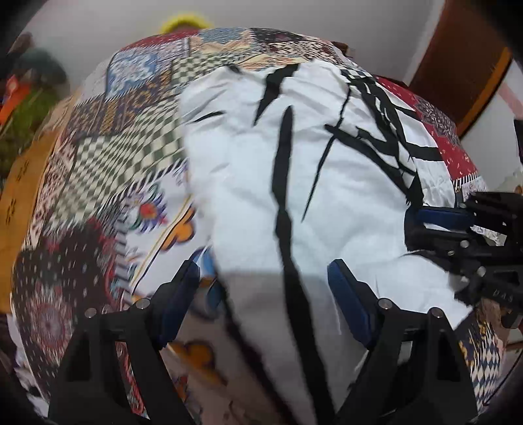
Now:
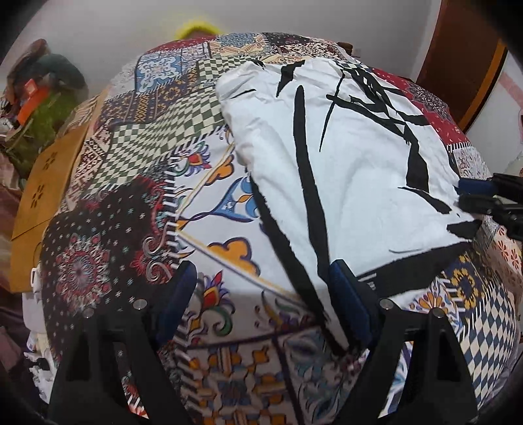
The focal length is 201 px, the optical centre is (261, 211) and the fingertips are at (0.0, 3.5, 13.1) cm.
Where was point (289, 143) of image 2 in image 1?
[264, 202]
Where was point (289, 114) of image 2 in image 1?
[269, 155]
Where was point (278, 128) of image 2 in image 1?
[252, 177]
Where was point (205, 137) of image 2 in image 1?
[162, 176]
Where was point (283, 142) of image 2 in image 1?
[256, 199]
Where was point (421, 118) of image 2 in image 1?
[435, 151]
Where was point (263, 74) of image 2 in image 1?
[239, 87]
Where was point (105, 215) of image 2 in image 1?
[64, 262]
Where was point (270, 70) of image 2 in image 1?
[250, 81]
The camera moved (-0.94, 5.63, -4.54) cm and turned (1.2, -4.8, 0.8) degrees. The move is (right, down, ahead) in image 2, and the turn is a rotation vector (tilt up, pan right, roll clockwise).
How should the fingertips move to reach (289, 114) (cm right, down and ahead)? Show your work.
In image 1: (269, 155)
Lens distortion: too large to triangulate
Depth ≈ 16.7 cm
Right of the camera ≈ 2.5 cm
Down from the camera ≈ -8.8 cm
From the fingertips = (right, down, depth) - fingertips = (2.5, -8.8, 16.7) - (0.0, 3.5, 13.1) = (2.5, -12.3, 3.6) cm
Is that point where the fingertips would close? no
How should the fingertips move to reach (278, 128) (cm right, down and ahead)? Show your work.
In image 1: (252, 177)
Lens distortion: too large to triangulate
Depth ≈ 16.2 cm
Right of the camera ≈ 1.5 cm
Down from the camera ≈ -7.1 cm
From the fingertips = (right, down, depth) - fingertips = (1.5, -7.1, 16.2) - (0.0, 3.5, 13.1) = (1.5, -10.6, 3.1) cm
Is that point where the fingertips would close? no
